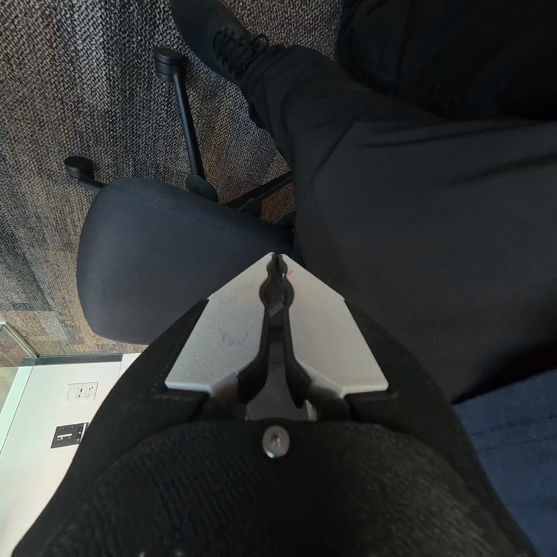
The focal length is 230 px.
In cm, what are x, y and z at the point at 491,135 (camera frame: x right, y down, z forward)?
(13.4, -9.0, 14.7)

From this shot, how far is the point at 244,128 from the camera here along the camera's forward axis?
68.7 cm

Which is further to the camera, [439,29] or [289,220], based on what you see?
[289,220]

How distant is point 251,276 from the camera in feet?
0.358

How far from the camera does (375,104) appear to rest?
236 millimetres

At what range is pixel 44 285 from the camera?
1.065 meters

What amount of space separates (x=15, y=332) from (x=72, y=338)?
0.836 feet

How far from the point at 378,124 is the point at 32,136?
34.13 inches

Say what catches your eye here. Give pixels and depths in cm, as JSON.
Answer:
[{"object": "dark swivel chair", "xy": [168, 259], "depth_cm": 39.8}]

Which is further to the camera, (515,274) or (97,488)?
(515,274)

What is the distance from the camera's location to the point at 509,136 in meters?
0.141

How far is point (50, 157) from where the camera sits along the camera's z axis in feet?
2.155

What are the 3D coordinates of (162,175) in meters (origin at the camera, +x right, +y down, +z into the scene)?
(-0.376, -0.335, 0.758)

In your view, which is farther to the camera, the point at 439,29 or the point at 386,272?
the point at 439,29

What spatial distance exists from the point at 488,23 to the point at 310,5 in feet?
1.512

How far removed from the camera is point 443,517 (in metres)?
0.040

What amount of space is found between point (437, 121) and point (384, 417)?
221 millimetres

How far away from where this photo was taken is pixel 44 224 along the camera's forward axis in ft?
2.695
